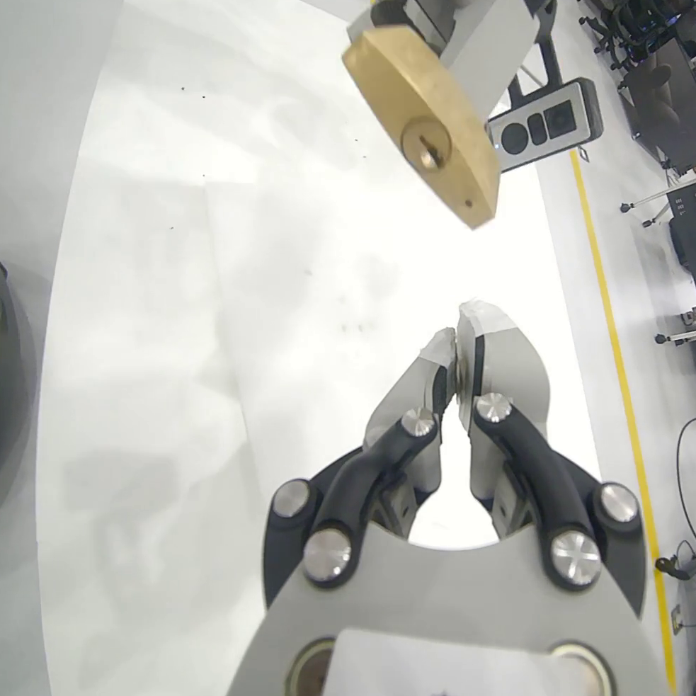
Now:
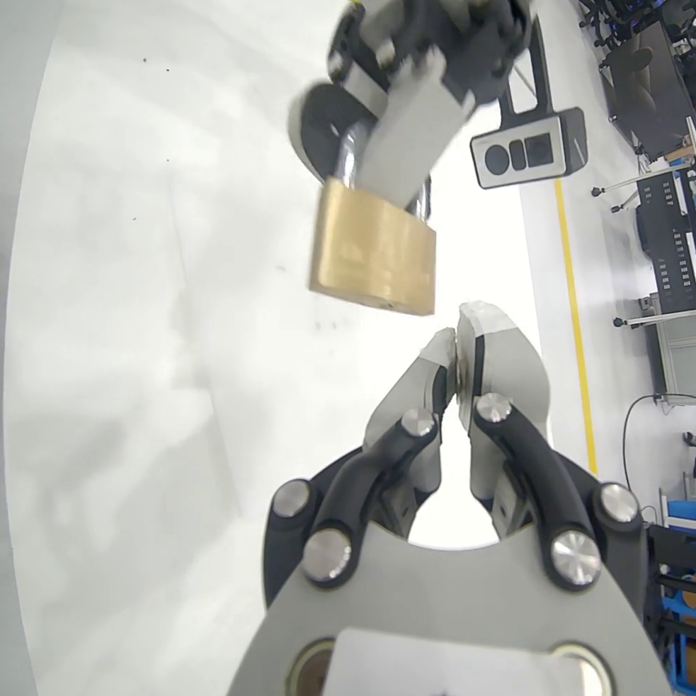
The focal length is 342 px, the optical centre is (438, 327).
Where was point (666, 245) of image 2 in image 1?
out of view
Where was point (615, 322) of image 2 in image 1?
[657, 339]
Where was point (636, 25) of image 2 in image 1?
[652, 45]
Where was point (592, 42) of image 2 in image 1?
[609, 66]
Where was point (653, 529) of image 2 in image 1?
out of view
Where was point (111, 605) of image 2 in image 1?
[132, 607]
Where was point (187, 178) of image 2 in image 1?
[221, 191]
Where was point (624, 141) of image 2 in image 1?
[649, 157]
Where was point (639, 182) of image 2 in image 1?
[669, 194]
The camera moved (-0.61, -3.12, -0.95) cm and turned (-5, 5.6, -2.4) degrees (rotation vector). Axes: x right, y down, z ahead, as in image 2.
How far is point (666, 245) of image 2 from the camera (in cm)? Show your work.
Same point in image 1: out of view, so can't triangulate
Estimated depth ≈ 254.2 cm
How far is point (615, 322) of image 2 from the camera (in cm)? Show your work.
Same point in image 1: (657, 339)
Lens distortion: small
Without the rotation = (657, 339) rotated by (5, -5.6, 2.4) degrees = (612, 317)
Disparity in y = 317 − 322 = -5 px, too small to triangulate
Estimated depth ≈ 257.5 cm
